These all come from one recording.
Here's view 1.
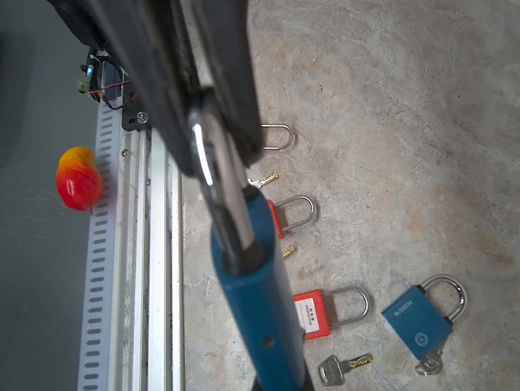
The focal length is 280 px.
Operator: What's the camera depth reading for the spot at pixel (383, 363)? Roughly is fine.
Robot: 0.25 meters.
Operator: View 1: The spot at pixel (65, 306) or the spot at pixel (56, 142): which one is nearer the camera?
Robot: The spot at pixel (65, 306) is closer.
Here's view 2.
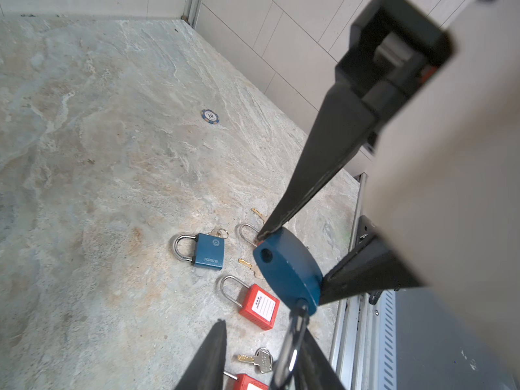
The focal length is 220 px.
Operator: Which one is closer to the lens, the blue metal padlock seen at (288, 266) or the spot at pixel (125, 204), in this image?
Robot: It's the blue metal padlock seen at (288, 266).
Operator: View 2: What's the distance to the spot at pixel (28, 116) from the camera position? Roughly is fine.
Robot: Close to 0.29 meters.
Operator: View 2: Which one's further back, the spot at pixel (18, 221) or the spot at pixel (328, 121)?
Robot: Farther: the spot at pixel (18, 221)
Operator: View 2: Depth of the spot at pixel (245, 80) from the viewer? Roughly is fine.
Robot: The camera is 0.66 meters from the spot at pixel (245, 80).
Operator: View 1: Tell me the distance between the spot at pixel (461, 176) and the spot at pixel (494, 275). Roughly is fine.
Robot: 0.09 meters
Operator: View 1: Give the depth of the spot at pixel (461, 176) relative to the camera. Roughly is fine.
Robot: Maybe 0.27 meters.
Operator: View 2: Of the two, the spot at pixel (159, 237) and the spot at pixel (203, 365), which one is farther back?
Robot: That would be the spot at pixel (159, 237).
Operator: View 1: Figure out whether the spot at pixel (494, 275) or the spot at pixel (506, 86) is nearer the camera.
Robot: The spot at pixel (494, 275), by the look of it.
